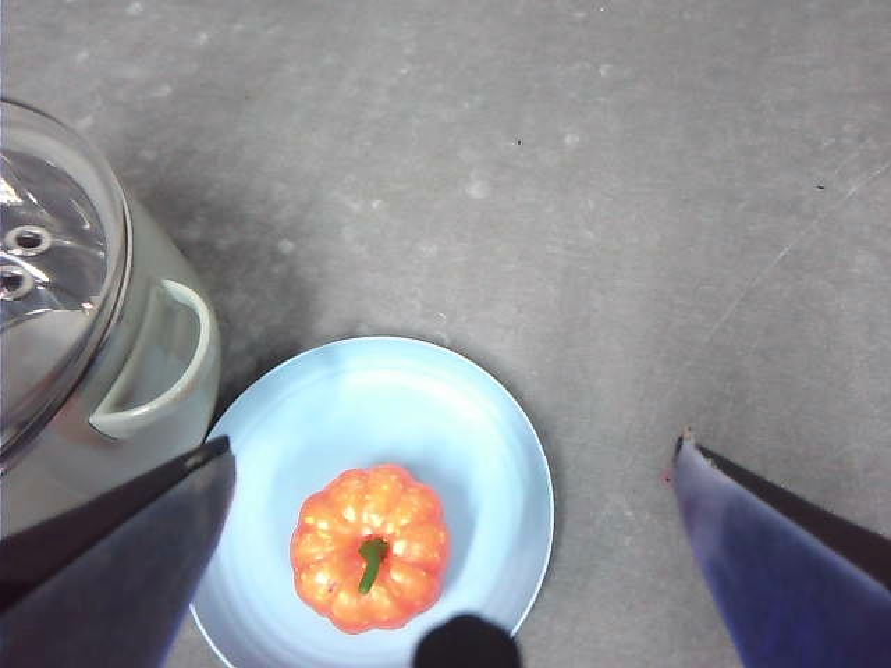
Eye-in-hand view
[request] Should you shift left or right to be lined up with the ribbed orange pumpkin?
[reply] left
[request] What advance is still needed to bring the fingertips level with the ribbed orange pumpkin? In millimetres, please. No need to be exact. Leave out the unit.
[reply] 123
[request] how far in front of the tool tip is the matte blue plate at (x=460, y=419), along the approach
In millimetres, please. No need to be exact. Leave out the unit.
[reply] 220
[request] By how much, and which way, is the matte blue plate off to the side of the gripper? In millimetres, please. No need to be exact.
[reply] right by 3
[request] Camera frame question: should the TCP go up or down to point at the ribbed orange pumpkin?
[reply] down
